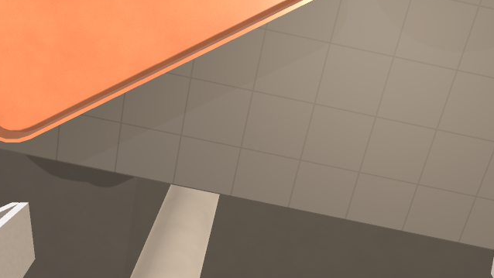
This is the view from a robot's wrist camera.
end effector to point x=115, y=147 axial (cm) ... 26.0
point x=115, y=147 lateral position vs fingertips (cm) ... 10.8 left
